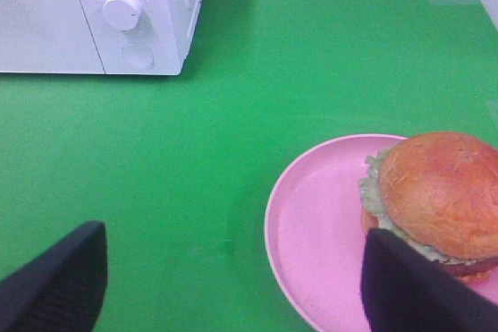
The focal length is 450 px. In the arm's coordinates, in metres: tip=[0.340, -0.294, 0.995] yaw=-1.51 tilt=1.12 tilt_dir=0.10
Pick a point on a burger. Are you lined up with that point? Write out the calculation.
Burger: at (448, 191)
Where the gripper would land if it went straight down: below the image
Error right in the image ≈ 0.130 m
Error up in the image ≈ 0.113 m
Image right, in the arm's axes = (cos(yaw), sin(yaw)) = (cos(-1.51), sin(-1.51)) = (0.061, -0.998)
Image up, in the arm's axes = (-sin(yaw), cos(yaw)) = (0.998, 0.061)
Move = error right · image right + error up · image up = 0.130 · (0.061, -0.998) + 0.113 · (0.998, 0.061) = (0.121, -0.123) m
Goal = tip + move = (0.340, -0.294) + (0.121, -0.123) = (0.461, -0.417) m
Length of the move = √(0.121² + (-0.123)²) = 0.173 m
Lined up (within 0.02 m)? 0.173 ≥ 0.02, so no
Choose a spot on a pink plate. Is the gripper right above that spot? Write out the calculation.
Pink plate: at (320, 228)
Where the gripper would land if it went straight down: below the image
Error right in the image ≈ 0.063 m
Error up in the image ≈ 0.149 m
Image right, in the arm's axes = (cos(yaw), sin(yaw)) = (cos(-1.51), sin(-1.51)) = (0.061, -0.998)
Image up, in the arm's axes = (-sin(yaw), cos(yaw)) = (0.998, 0.061)
Move = error right · image right + error up · image up = 0.063 · (0.061, -0.998) + 0.149 · (0.998, 0.061) = (0.153, -0.054) m
Goal = tip + move = (0.340, -0.294) + (0.153, -0.054) = (0.493, -0.348) m
Length of the move = √(0.153² + (-0.054)²) = 0.162 m
Lined up (within 0.02 m)? 0.162 ≥ 0.02, so no
